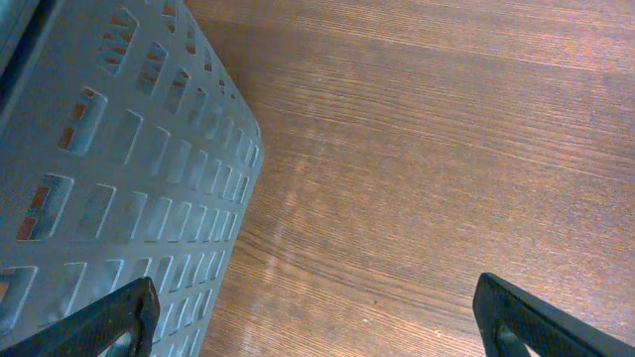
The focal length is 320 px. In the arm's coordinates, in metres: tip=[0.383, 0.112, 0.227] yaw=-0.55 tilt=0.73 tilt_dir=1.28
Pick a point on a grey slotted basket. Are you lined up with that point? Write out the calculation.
Grey slotted basket: pixel (131, 142)
Where the gripper would land if lowered straight down: (370, 270)
Error right in the picture ≈ -0.100 m
Error up in the picture ≈ 0.064 m
Picture right, in the arm's axes = (cos(yaw), sin(yaw)) = (cos(-0.55), sin(-0.55)) = (0.853, -0.523)
Picture up, in the arm's axes = (-sin(yaw), cos(yaw)) = (0.523, 0.853)
Move = error right × picture right + error up × picture up = -0.100 × (0.853, -0.523) + 0.064 × (0.523, 0.853) = (-0.052, 0.107) m
Goal = tip + move = (0.383, 0.112) + (-0.052, 0.107) = (0.331, 0.219) m
Distance to move = √((-0.052)² + 0.107²) = 0.119 m
Lined up (within 0.02 m)? 0.119 ≥ 0.02, so no
